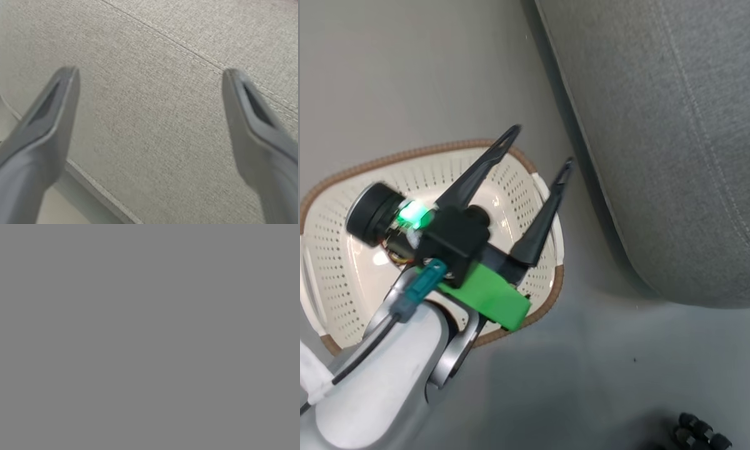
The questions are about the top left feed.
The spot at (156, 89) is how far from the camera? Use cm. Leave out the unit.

31.7

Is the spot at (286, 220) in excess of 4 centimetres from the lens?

Yes.

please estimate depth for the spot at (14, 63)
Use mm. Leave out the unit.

430

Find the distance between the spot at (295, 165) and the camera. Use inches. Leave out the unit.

3.0

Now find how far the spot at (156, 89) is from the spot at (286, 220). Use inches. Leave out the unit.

9.9

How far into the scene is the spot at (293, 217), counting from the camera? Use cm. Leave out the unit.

6.9

